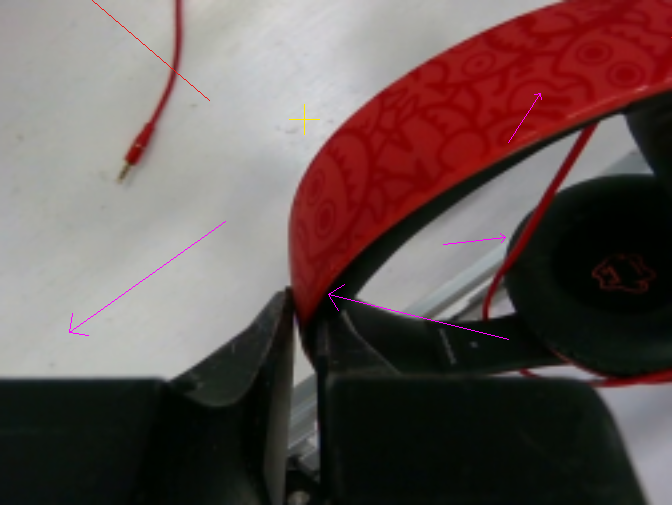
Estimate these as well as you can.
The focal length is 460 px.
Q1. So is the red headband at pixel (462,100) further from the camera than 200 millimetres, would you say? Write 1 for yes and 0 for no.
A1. 0

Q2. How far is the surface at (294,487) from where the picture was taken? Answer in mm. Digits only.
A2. 400

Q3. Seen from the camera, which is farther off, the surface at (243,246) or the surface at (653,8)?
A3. surface at (243,246)

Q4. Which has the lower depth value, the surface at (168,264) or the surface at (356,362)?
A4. surface at (356,362)

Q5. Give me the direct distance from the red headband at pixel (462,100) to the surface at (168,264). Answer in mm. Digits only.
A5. 242

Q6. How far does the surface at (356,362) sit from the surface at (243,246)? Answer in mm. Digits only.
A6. 220

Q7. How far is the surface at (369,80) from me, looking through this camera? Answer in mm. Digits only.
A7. 265

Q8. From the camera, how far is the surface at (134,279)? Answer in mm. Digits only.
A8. 290

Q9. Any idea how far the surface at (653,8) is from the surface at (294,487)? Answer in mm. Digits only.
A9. 416

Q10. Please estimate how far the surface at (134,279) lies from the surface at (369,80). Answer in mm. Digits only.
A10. 192

